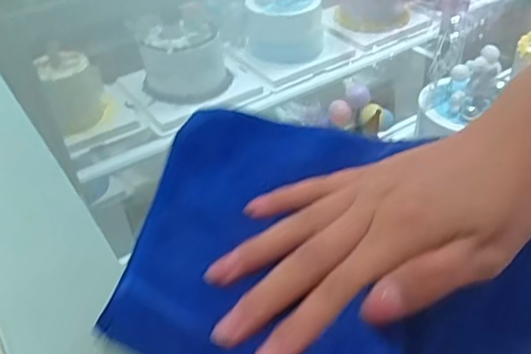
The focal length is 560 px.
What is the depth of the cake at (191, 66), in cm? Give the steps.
Endpoints: (144, 79), (232, 78)
True size ~ 16.9 cm
Apparent size = sqrt((232 - 144)**2 + (79 - 78)**2) = 88 px
Depth = focal length * true size / apparent size = 560 * 16.9 / 88 = 107.5 cm
